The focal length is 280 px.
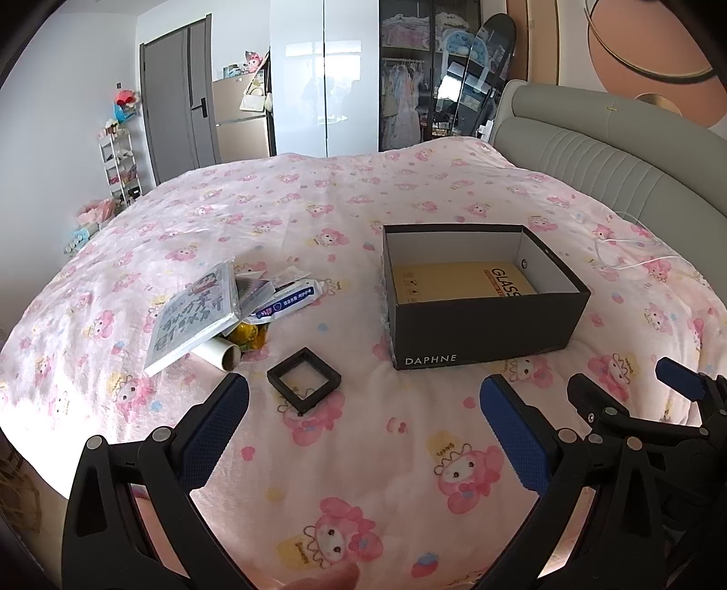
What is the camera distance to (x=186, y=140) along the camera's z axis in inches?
81.95

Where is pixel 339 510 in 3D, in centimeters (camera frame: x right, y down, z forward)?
(-2.2, 21.1, 21.4)

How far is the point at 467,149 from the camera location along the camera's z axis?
1.10 meters

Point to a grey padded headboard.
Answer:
(614, 164)

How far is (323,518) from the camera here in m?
0.20

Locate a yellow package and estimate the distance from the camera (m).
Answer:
(455,282), 0.496 m

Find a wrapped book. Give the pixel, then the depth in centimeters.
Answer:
[196,313], 35.1 centimeters

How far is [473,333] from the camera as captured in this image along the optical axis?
34.4cm

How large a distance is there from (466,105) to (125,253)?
234.0cm

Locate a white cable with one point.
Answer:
[640,263]

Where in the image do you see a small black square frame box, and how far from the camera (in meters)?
[303,379], 0.345 meters

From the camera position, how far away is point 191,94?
1777 mm

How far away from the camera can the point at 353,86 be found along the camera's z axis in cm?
160.0

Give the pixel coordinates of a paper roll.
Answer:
(221, 352)

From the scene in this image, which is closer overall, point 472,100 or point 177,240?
point 177,240

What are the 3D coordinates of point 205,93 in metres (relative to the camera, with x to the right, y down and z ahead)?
(-1.475, -1.903, 1.802)

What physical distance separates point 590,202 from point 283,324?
3.033ft

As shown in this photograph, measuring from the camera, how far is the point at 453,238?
51.7 centimetres

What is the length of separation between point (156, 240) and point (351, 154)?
5.477 feet

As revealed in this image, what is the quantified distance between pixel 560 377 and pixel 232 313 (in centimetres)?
46.8

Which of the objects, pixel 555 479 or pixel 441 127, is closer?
pixel 555 479

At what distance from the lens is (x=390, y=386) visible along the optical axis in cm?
34.3
